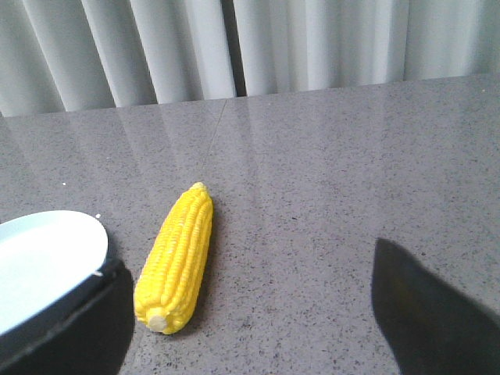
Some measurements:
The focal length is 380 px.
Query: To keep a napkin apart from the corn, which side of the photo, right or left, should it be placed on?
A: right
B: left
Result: A
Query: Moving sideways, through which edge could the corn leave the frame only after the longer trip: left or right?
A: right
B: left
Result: A
